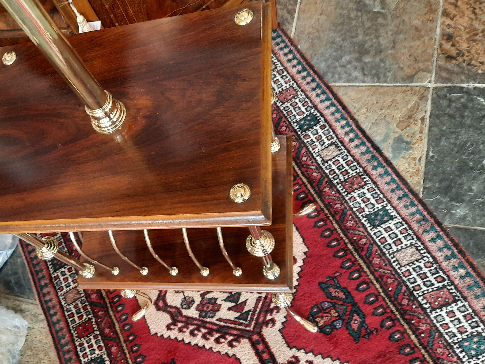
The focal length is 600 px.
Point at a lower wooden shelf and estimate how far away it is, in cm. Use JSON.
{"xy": [201, 250], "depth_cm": 93.8}
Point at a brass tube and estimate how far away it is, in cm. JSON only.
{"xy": [225, 253], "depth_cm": 83.6}
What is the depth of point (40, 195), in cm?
78.1
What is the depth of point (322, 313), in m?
1.049
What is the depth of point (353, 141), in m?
1.138
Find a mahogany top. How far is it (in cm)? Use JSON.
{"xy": [155, 142], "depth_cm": 76.0}
